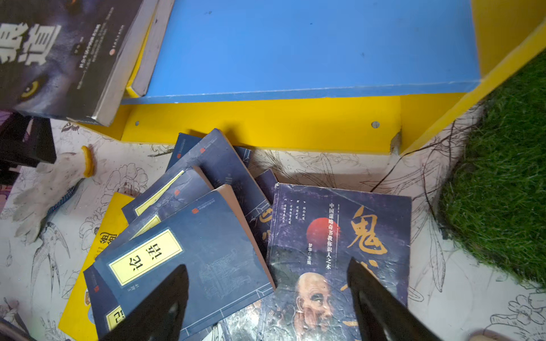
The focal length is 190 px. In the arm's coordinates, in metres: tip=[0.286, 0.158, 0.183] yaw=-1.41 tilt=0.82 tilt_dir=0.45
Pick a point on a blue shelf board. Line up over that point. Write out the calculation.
Blue shelf board: pixel (243, 50)
Where the gripper would land: (304, 252)
Offset right in the image ≈ -0.034 m
Offset up in the image ≈ 0.171 m
Image right, in the arm's axes = (cos(yaw), sin(yaw)) = (cos(-1.41), sin(-1.41)) = (0.160, -0.987)
Image up, in the arm's axes = (-sin(yaw), cos(yaw)) = (0.987, 0.160)
Move = offset right × image right + offset up × image up = -0.034 × (0.160, -0.987) + 0.171 × (0.987, 0.160) = (0.163, 0.061) m
New position = tip + move = (0.286, 0.158) + (0.163, 0.061) = (0.449, 0.219) m
Length of the move = √(0.163² + 0.061²) = 0.174 m
Lined up before moving (within 0.02 m)? 0.174 ≥ 0.02, so no
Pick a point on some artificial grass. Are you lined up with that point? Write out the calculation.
Artificial grass: pixel (493, 192)
Where the gripper would land: (304, 252)
Offset right in the image ≈ 0.203 m
Offset up in the image ≈ 0.061 m
Image right, in the arm's axes = (cos(yaw), sin(yaw)) = (cos(-1.41), sin(-1.41)) = (0.160, -0.987)
Image up, in the arm's axes = (-sin(yaw), cos(yaw)) = (0.987, 0.160)
Move = offset right × image right + offset up × image up = 0.203 × (0.160, -0.987) + 0.061 × (0.987, 0.160) = (0.093, -0.191) m
New position = tip + move = (0.286, 0.158) + (0.093, -0.191) = (0.379, -0.033) m
Length of the move = √(0.093² + (-0.191)²) = 0.212 m
Lined up (within 0.02 m)? 0.212 ≥ 0.02, so no
